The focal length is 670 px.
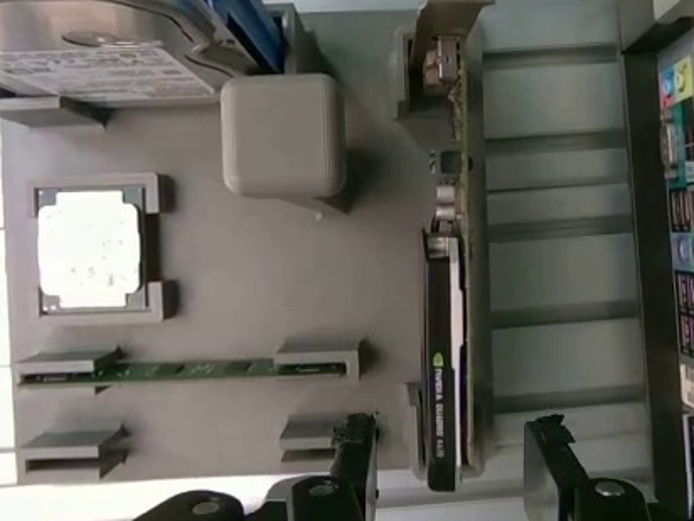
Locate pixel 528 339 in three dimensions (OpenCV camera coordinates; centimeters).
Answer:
(8.4, 3.7, 30.2)

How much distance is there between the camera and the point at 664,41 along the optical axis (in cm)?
25.6

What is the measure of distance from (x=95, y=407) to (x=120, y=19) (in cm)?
19.5

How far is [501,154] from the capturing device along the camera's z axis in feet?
0.983

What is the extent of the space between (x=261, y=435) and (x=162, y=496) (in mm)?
58

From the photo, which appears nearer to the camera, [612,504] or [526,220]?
[612,504]

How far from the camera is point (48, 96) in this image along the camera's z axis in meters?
0.271

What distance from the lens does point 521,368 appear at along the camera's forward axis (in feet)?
0.993

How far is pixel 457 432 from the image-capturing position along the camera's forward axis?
22.6 centimetres

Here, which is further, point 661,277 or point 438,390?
point 661,277

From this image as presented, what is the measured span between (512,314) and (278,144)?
177 mm

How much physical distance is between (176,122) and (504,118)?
0.490 feet

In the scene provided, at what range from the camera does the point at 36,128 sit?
31.0 centimetres

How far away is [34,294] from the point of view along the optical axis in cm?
30.0

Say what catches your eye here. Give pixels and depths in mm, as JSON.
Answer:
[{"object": "gpu", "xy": [443, 329], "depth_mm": 224}, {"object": "grey tray", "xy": [240, 280], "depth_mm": 308}]

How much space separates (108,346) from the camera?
31.2 cm

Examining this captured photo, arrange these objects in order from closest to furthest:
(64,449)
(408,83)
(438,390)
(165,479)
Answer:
(438,390), (408,83), (64,449), (165,479)

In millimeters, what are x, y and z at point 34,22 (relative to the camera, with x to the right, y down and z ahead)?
(-82, -63, 181)
